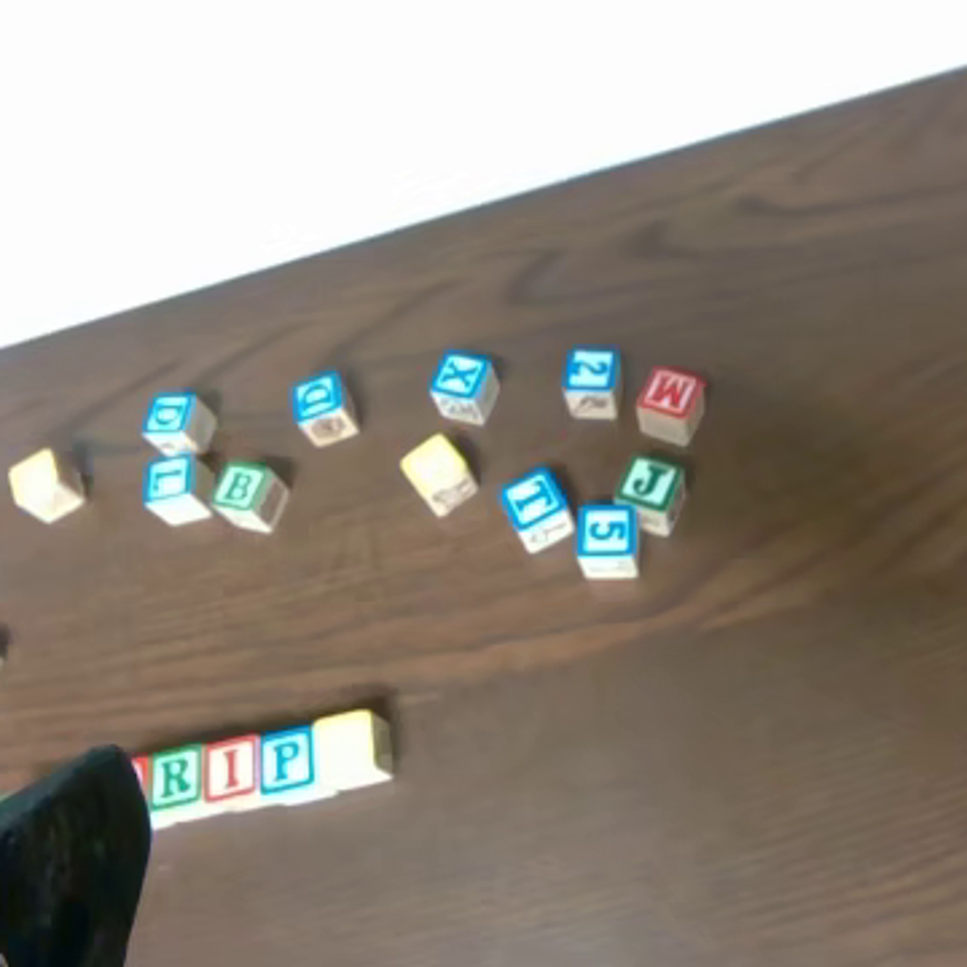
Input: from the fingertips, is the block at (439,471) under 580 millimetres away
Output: yes
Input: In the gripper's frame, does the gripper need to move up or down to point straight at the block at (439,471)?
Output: down
